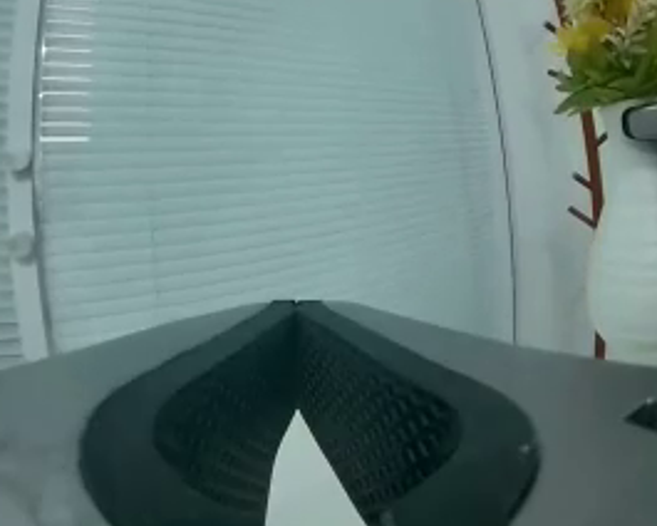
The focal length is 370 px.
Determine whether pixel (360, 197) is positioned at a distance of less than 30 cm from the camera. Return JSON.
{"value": false}

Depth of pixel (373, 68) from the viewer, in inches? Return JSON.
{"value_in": 25.9}

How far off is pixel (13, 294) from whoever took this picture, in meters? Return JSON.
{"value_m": 0.396}

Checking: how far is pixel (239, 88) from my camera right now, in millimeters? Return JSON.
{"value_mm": 515}

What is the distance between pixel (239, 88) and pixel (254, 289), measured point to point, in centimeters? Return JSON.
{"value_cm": 31.2}

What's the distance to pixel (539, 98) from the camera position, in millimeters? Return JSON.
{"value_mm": 1008}

